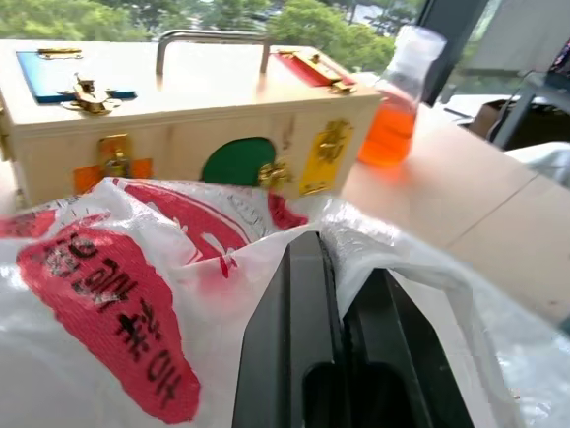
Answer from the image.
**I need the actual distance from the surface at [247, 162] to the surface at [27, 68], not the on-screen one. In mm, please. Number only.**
154

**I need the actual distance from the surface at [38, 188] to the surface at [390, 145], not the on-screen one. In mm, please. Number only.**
368

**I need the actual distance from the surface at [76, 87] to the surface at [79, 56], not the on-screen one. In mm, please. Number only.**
54

